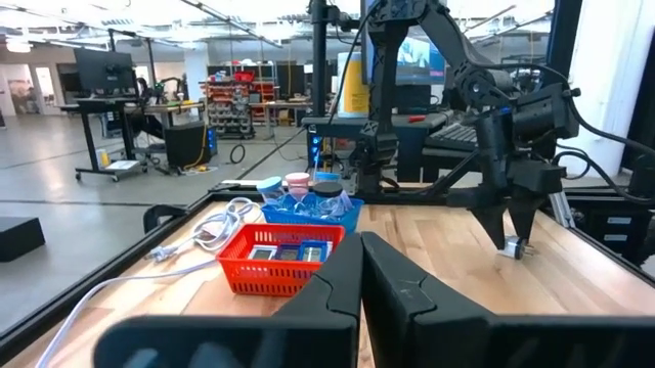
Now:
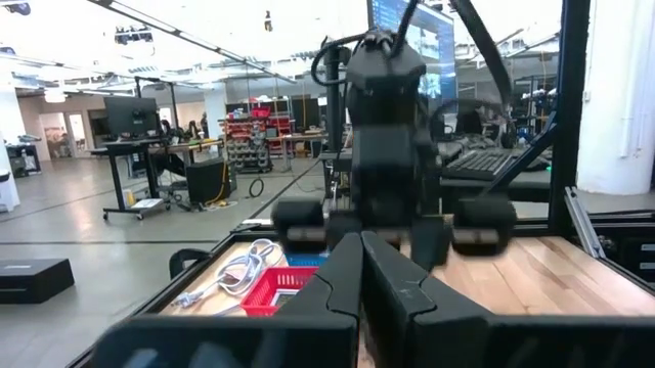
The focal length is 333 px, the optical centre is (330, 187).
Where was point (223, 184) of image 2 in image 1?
[203, 149]
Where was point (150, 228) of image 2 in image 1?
[127, 190]
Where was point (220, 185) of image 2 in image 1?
[200, 149]
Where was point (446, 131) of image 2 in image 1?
[432, 101]
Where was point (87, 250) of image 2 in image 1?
[58, 210]
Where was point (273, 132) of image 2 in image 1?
[257, 98]
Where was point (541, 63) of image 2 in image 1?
[530, 43]
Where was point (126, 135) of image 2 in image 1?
[99, 92]
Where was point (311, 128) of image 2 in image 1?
[296, 96]
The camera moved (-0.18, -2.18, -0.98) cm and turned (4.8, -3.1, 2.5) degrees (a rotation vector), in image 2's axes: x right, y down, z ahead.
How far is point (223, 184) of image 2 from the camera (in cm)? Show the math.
In image 1: (203, 149)
Lens distortion: small
With the camera's turn undone = (203, 149) rotated by (-4.8, 3.1, -2.5) degrees = (223, 183)
Disparity in y = 183 - 184 = -1 px, too small to triangulate
Depth ≈ 431.3 cm
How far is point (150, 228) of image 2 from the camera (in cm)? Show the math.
In image 1: (127, 190)
Lens distortion: small
With the camera's turn undone = (127, 190) rotated by (-4.8, 3.1, -2.5) degrees = (151, 226)
Disparity in y = 226 - 228 = -2 px, too small to triangulate
Depth ≈ 356.2 cm
